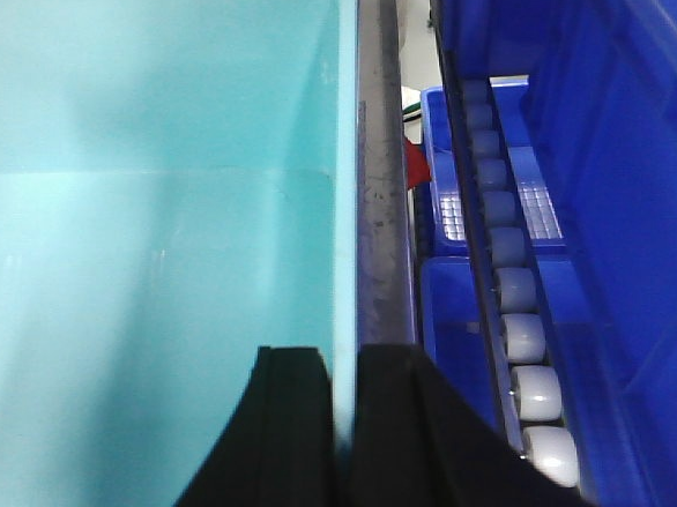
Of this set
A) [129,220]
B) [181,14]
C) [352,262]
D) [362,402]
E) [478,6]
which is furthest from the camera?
[478,6]

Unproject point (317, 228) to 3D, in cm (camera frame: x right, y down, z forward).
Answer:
(-1.0, -1.1, 25.0)

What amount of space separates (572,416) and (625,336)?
54 millimetres

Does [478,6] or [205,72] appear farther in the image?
[478,6]

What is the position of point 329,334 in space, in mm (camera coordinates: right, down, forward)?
(-4, 34, 242)

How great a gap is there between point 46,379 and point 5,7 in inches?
5.53

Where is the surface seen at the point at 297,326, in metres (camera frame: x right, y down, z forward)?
(-0.017, 0.030, 0.231)

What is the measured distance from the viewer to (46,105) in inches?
9.27

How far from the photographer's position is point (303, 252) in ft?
0.78

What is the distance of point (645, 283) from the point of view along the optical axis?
0.30m

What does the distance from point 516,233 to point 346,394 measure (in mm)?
339

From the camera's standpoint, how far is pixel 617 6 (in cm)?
30.4

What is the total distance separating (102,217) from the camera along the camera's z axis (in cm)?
24.3

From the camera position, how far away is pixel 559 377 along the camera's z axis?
1.141 feet

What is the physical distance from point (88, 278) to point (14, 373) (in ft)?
0.14

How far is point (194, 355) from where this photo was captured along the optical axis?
0.21 meters

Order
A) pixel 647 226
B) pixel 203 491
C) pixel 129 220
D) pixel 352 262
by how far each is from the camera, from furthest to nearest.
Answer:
pixel 647 226
pixel 129 220
pixel 352 262
pixel 203 491

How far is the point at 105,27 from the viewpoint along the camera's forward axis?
0.694ft

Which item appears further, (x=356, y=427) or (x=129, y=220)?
(x=129, y=220)

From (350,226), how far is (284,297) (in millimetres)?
104

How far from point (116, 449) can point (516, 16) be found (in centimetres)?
44.8

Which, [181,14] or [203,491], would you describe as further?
[181,14]

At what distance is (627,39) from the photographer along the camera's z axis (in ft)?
0.97
